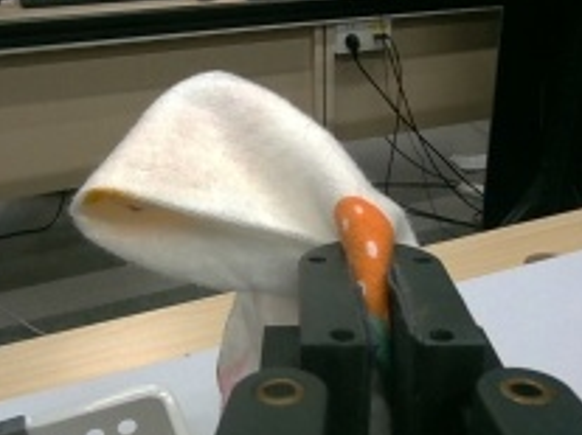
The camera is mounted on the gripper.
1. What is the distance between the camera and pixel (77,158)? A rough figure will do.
1.6 metres
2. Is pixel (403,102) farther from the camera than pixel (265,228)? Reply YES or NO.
YES
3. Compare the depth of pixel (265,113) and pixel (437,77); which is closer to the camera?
pixel (265,113)
